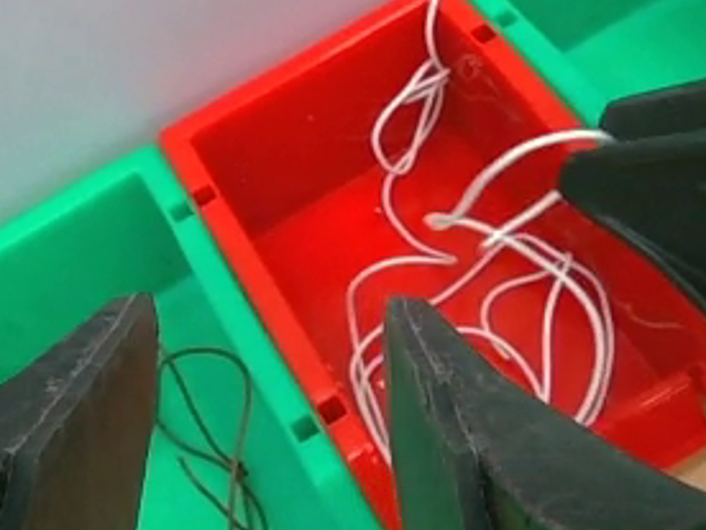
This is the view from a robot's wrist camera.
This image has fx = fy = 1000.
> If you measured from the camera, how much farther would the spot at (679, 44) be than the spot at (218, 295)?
Something like 10.3 cm.
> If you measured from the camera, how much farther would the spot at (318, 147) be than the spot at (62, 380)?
Something like 27.7 cm.
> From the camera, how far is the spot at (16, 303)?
About 36.3 cm.
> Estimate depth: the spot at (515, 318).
The spot at (515, 318) sits about 37.6 cm away.
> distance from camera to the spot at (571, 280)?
37.2 cm.
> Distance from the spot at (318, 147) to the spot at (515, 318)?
That's roughly 9.8 cm.
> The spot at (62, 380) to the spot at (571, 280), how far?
The distance is about 28.8 cm.
